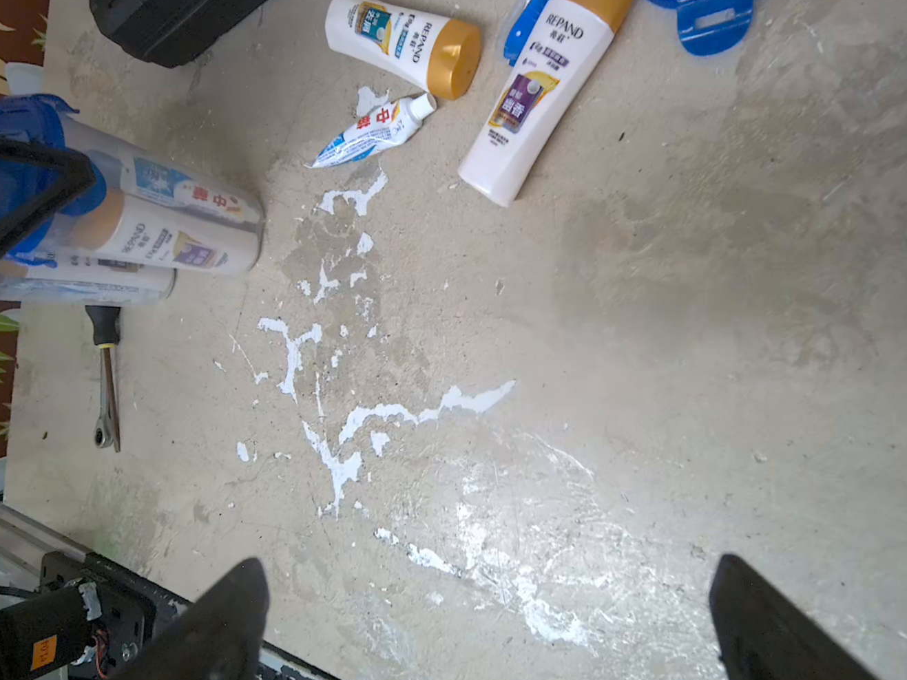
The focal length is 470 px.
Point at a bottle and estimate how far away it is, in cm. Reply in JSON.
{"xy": [587, 9], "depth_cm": 24.1}
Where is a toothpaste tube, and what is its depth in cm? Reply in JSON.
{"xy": [389, 124], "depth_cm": 31.3}
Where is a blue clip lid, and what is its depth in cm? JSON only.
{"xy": [27, 116], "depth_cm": 25.8}
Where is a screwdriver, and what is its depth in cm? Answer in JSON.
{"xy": [105, 336], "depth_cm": 45.9}
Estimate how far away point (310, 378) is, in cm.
34.6
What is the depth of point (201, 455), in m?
0.401
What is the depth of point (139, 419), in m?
0.448
